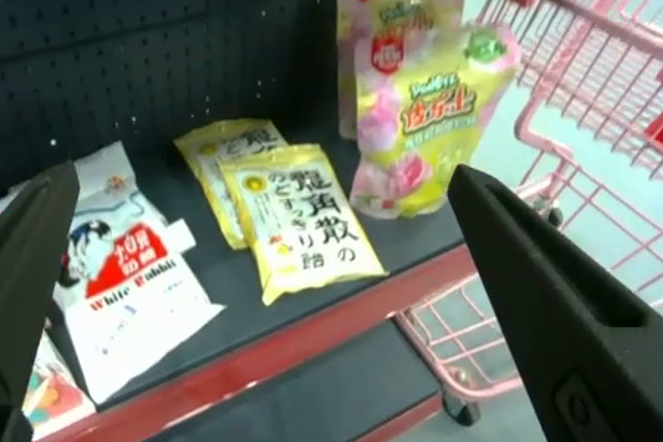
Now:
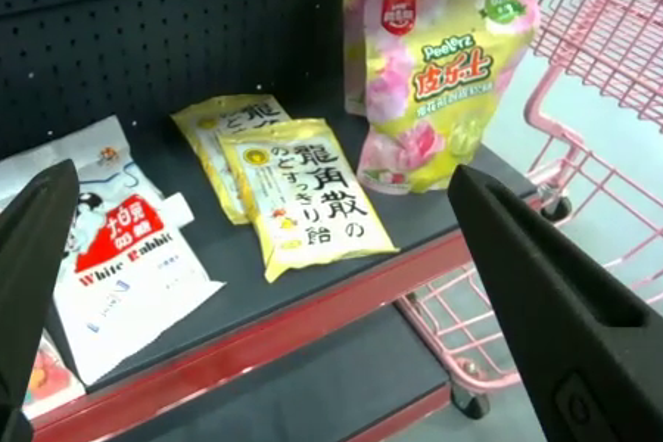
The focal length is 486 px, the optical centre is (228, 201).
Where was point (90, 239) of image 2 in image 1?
[99, 266]
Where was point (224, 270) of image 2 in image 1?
[225, 293]
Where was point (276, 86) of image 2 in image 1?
[274, 111]
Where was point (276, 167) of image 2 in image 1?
[273, 193]
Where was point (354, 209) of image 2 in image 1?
[346, 235]
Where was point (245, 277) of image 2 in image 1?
[244, 300]
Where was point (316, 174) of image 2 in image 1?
[311, 200]
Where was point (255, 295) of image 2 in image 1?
[254, 316]
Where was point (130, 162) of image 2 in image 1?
[135, 191]
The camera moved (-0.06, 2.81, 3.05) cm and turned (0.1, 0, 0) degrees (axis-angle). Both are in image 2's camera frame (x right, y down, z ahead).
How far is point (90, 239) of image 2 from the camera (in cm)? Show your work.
In image 1: (99, 266)
Lens distortion: small
Without the rotation = (99, 266) rotated by (-0.1, 0, 0) degrees = (99, 267)
Disparity in y = 267 - 239 = 28 px
Pixels from centre = 267 - 201 = 66 px
Depth = (focal length · move down - pixels from centre · move ahead) / disparity = (486 · 2.81 - 66 · 3.05) / 28 = (1365.66 - 201.3) / 28 = 1164.36 / 28 = 41.6 cm
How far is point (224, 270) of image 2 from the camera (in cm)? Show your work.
In image 1: (225, 293)
Lens distortion: small
Without the rotation = (225, 293) rotated by (-0.1, 0, 0) degrees = (225, 294)
Disparity in y = 294 - 270 = 24 px
Pixels from centre = 294 - 201 = 93 px
Depth = (focal length · move down - pixels from centre · move ahead) / disparity = (486 · 2.81 - 93 · 3.05) / 24 = (1365.66 - 283.65) / 24 = 1082.01 / 24 = 45.1 cm
